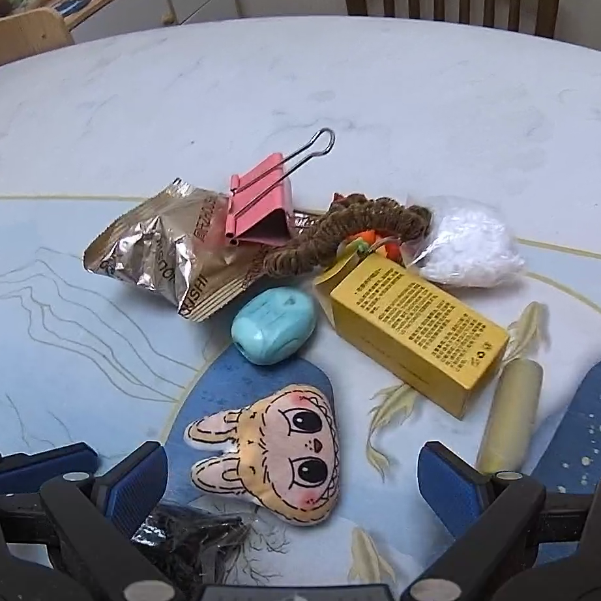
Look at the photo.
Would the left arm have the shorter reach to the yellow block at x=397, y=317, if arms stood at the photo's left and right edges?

no

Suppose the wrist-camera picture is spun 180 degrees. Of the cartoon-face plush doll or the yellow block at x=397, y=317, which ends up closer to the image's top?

the cartoon-face plush doll

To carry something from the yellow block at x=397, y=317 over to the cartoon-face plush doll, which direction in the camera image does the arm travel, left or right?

left

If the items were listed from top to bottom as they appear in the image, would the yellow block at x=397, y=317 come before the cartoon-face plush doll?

yes

